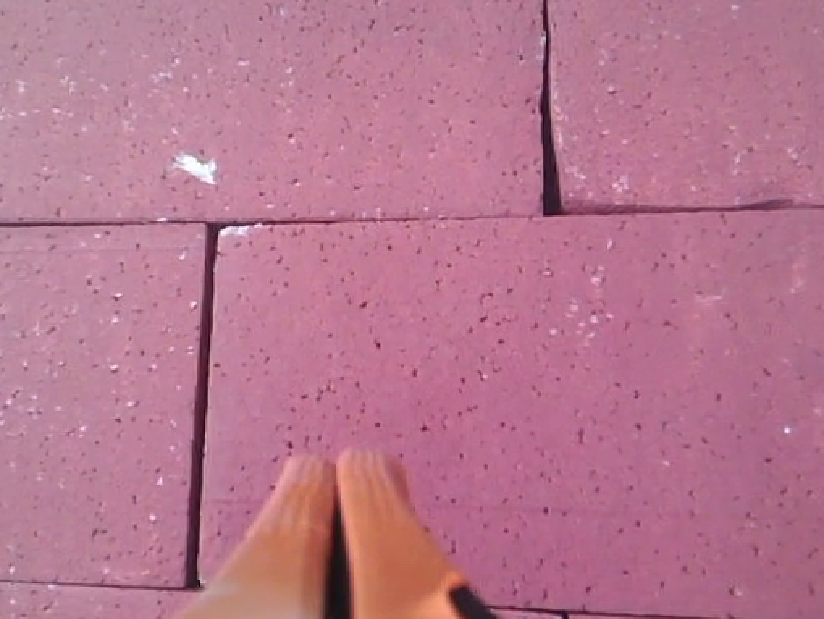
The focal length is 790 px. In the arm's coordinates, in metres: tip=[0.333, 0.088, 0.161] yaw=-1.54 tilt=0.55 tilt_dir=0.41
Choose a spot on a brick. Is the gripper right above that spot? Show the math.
Brick: pixel (616, 400)
Where the gripper would land: (423, 468)
Gap right in the image ~ 0.057 m
Gap up in the image ~ 0.022 m
Image right, in the arm's axes = (cos(yaw), sin(yaw)) = (cos(-1.54), sin(-1.54)) = (0.031, -1.000)
Image up, in the arm's axes = (-sin(yaw), cos(yaw)) = (1.000, 0.031)
Move = gap right * image right + gap up * image up = 0.057 * (0.031, -1.000) + 0.022 * (1.000, 0.031) = (0.024, -0.056) m
Target = tip + move = (0.333, 0.088) + (0.024, -0.056) = (0.357, 0.032) m
Length of the move = sqrt(0.024**2 + (-0.056)**2) = 0.061 m
Lined up (within 0.02 m)? 0.061 >= 0.02, so no
